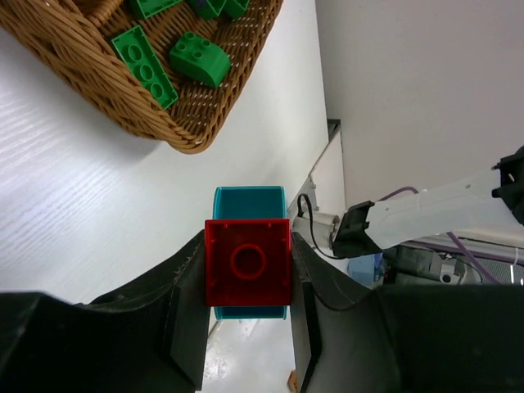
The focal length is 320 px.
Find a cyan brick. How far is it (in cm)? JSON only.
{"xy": [250, 201], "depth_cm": 14.5}
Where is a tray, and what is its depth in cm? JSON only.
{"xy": [107, 91], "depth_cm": 21.8}
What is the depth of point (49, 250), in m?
0.23
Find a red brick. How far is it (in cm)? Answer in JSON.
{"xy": [247, 262], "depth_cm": 11.9}
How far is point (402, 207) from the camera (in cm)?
46.7
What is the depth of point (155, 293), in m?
0.08
